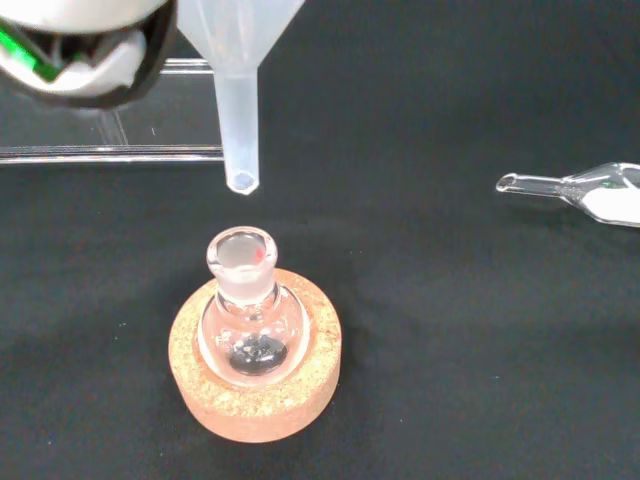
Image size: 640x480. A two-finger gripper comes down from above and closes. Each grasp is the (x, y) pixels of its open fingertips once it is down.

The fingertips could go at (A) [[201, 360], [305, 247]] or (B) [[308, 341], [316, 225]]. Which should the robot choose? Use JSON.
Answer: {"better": "A", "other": "slips"}

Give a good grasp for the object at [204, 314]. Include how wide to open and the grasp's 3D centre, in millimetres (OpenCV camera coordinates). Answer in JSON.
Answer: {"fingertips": [[179, 275], [309, 257]], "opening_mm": 56, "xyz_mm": [-33, 11, 262]}

